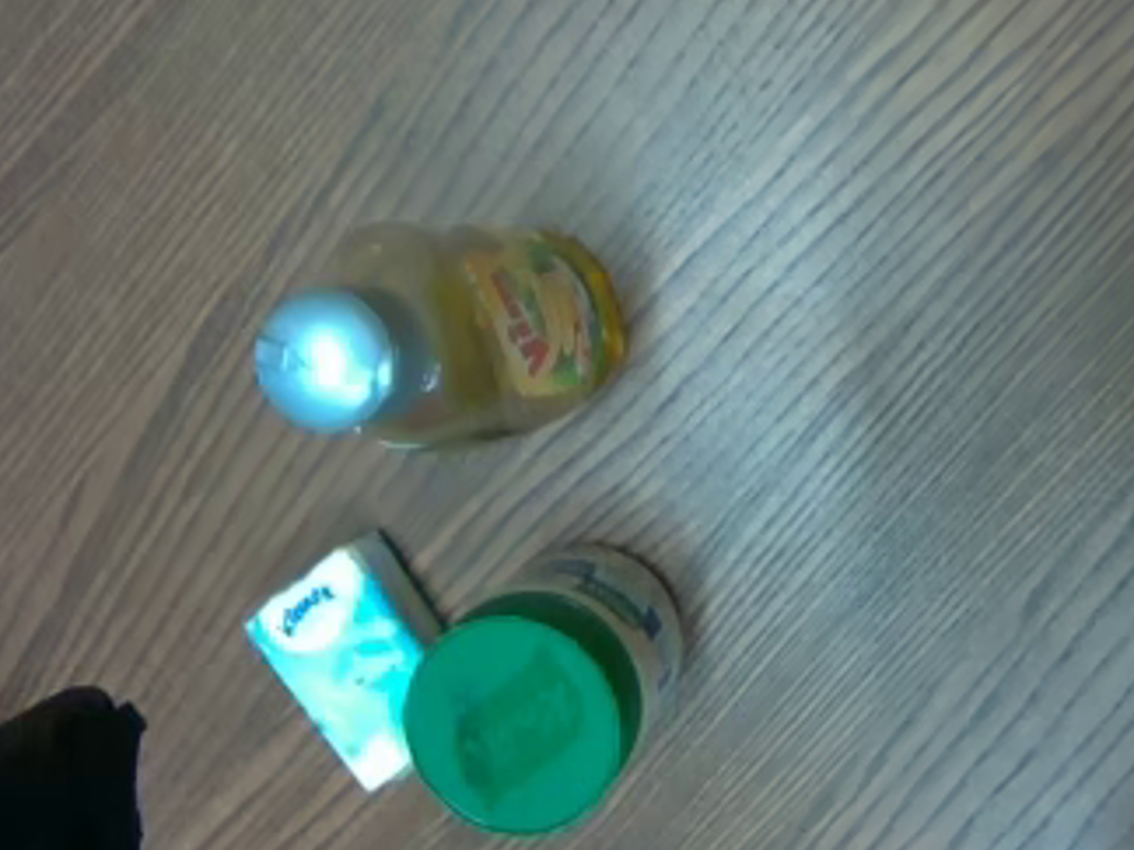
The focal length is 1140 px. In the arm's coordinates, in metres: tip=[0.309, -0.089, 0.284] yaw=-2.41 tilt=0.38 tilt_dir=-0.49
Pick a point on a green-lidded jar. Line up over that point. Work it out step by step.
Green-lidded jar: at (547, 676)
Going straight down, the gripper lands at: (858, 379)
Gap right in the picture ~ -0.084 m
Gap up in the picture ~ -0.077 m
Picture right, in the arm's axes = (cos(yaw), sin(yaw)) = (cos(-2.41), sin(-2.41)) = (-0.744, -0.668)
Picture up, in the arm's axes = (-sin(yaw), cos(yaw)) = (0.668, -0.744)
Move = gap right * picture right + gap up * picture up = -0.084 * (-0.744, -0.668) + (-0.077) * (0.668, -0.744) = (0.011, 0.113) m
Target = tip + move = (0.309, -0.089) + (0.011, 0.113) = (0.320, 0.024) m
Length of the move = sqrt(0.011**2 + 0.113**2) = 0.114 m
Already lined up (within 0.02 m)? 0.114 >= 0.02, so no
